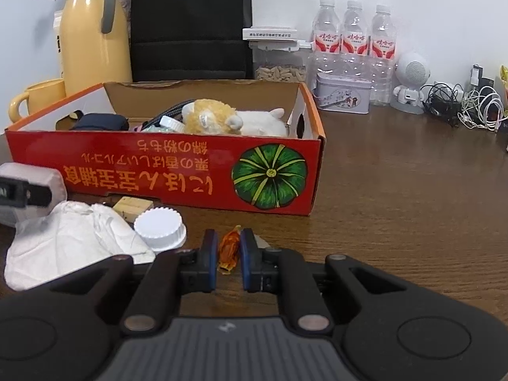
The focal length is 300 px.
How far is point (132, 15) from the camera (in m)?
0.561
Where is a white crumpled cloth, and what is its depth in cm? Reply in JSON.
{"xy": [69, 245], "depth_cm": 17.9}
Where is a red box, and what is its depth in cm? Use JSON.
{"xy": [164, 166], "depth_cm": 24.1}
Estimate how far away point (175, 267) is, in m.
0.082
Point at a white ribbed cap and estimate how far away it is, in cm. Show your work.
Location: (160, 227)
Edges: (140, 237), (183, 221)
Size in pixels = √((183 − 140)² + (237 − 221)²) = 46 px
True size ≈ 3.3 cm
Depth = focal length × true size ÷ size in pixels = 300 × 3.3 ÷ 46 = 21.5 cm
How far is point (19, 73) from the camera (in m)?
0.809
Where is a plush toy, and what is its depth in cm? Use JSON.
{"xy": [220, 118], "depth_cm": 26.8}
